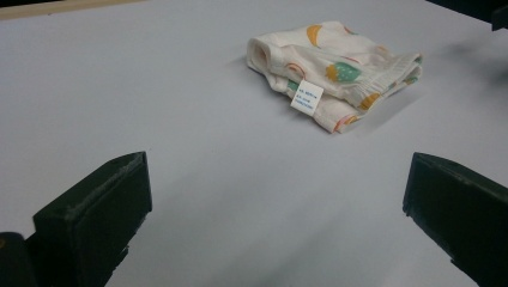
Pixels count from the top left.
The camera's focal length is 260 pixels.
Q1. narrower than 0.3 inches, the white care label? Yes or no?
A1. No.

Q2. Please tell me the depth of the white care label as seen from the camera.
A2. Approx. 8.6 inches.

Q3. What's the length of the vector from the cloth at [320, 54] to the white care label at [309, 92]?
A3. Approx. 1.7 inches.

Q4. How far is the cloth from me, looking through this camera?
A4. Approx. 9.2 inches.

